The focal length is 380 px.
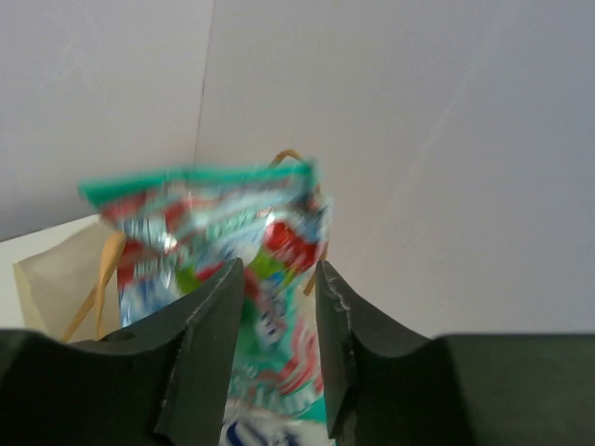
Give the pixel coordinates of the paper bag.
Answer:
[44, 274]

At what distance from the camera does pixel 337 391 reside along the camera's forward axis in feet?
0.272

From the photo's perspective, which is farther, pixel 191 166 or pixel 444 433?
pixel 191 166

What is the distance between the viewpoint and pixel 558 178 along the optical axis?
33.7 cm

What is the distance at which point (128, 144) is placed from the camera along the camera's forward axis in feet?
2.002

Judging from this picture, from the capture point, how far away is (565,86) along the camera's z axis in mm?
313

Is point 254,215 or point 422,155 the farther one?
point 422,155

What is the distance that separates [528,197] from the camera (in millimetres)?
360

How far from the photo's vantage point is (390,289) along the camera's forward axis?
52.1cm

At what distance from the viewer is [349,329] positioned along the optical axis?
8.1 centimetres

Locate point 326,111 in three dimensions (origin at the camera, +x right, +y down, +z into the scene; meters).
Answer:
(0.038, -0.145, 0.494)

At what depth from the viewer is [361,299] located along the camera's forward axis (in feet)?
0.335

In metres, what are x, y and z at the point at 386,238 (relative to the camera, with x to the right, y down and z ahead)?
(0.118, 0.021, 0.496)

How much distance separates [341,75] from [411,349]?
443mm

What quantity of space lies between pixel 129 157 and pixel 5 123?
0.183 meters

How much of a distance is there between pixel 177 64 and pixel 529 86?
0.479 metres

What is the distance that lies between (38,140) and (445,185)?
0.529 meters

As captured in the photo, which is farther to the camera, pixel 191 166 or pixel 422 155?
pixel 191 166
